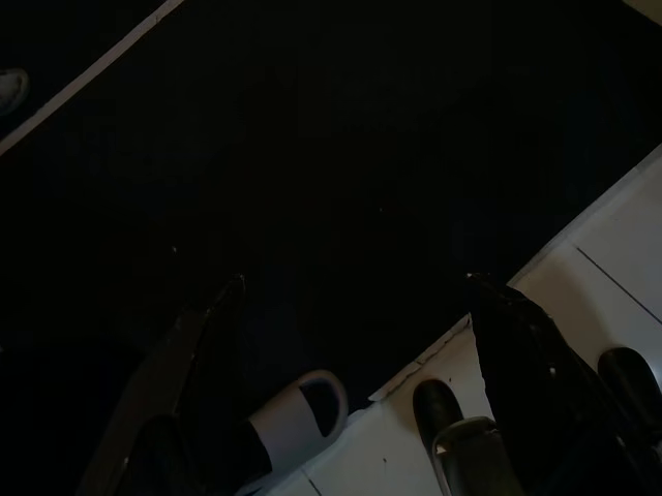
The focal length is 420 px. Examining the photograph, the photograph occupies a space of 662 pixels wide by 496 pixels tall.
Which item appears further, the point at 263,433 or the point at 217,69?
the point at 217,69

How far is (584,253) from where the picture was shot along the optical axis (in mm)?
674

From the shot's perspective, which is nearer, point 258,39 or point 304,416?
point 304,416

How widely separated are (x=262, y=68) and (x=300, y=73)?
8.5 cm

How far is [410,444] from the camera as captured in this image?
2.093 ft

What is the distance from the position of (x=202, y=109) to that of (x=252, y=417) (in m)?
0.619

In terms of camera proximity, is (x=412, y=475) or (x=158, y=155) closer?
(x=412, y=475)

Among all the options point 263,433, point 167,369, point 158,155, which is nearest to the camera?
point 167,369

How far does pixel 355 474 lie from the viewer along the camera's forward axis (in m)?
0.632

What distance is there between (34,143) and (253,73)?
518 mm

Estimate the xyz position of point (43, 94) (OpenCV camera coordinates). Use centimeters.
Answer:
(-66.7, -35.0, 96.2)

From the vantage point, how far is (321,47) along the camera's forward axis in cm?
87.1

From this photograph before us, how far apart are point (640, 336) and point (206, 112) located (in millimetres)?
873

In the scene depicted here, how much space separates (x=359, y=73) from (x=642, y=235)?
0.579 meters

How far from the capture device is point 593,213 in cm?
69.0

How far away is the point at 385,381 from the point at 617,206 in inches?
18.70

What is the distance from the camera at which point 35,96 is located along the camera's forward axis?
3.176ft

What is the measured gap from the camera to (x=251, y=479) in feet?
1.977

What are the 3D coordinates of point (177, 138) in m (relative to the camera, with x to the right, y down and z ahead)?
(-0.326, -0.224, 0.874)

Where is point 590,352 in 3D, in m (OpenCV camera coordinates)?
(0.386, 0.161, 0.632)

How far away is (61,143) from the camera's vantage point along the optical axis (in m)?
0.919

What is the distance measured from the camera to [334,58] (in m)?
0.861

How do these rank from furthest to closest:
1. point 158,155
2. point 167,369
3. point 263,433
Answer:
point 158,155 → point 263,433 → point 167,369
